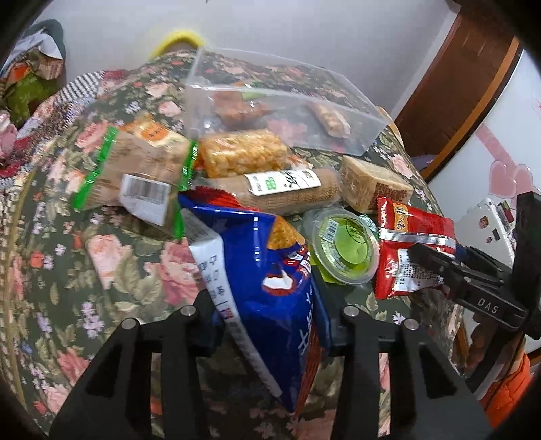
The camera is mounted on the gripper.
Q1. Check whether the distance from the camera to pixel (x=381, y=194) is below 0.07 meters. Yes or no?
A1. no

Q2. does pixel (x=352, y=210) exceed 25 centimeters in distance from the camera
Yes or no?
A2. no

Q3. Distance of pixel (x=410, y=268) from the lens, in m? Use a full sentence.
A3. From the viewpoint of this photo, pixel (x=410, y=268) is 0.146 meters away.

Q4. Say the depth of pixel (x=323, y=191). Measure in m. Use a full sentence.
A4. Pixel (x=323, y=191) is at a depth of 0.171 meters.

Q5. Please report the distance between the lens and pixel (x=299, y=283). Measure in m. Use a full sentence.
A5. Relative to the camera, pixel (x=299, y=283) sits at a depth of 0.086 meters.

